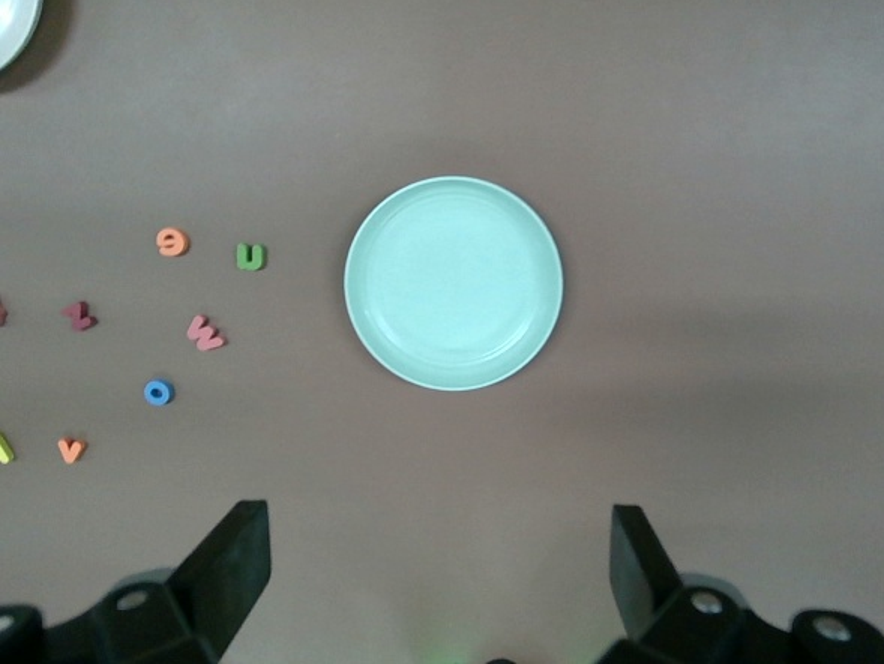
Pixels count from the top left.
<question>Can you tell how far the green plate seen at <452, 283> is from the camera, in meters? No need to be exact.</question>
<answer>Looks like 0.55 m.</answer>
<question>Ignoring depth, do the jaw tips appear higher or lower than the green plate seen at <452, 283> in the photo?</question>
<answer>In the photo, the jaw tips appear lower than the green plate seen at <452, 283>.</answer>
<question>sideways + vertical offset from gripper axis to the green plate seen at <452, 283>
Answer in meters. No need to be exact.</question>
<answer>Move the gripper 0.02 m left and 0.04 m up.</answer>
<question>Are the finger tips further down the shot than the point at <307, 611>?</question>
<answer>No.</answer>
